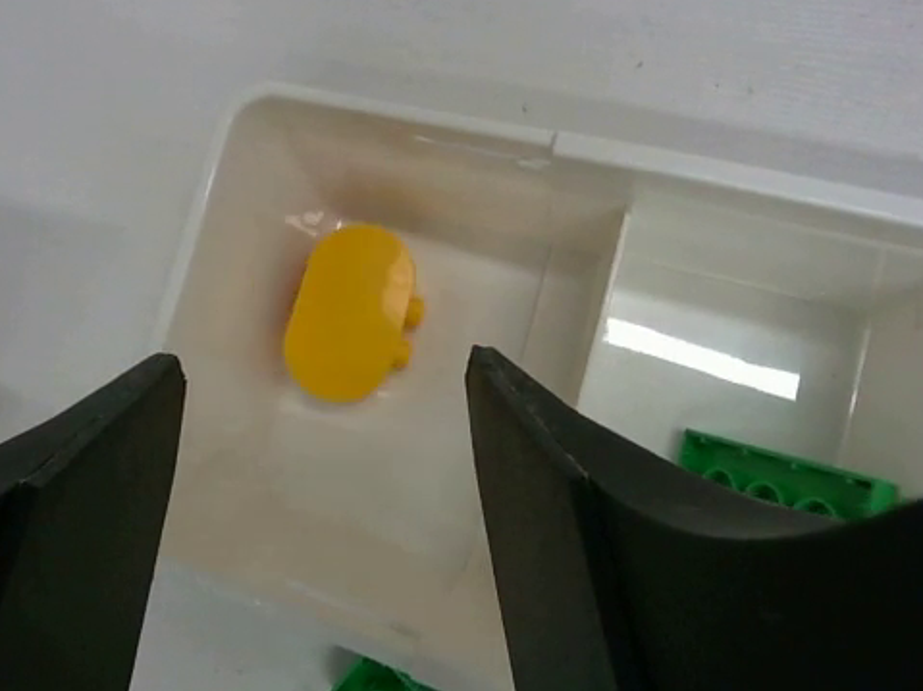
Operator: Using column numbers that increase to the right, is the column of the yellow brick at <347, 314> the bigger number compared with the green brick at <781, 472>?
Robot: no
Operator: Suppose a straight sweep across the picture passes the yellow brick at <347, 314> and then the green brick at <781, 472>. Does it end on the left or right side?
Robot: right
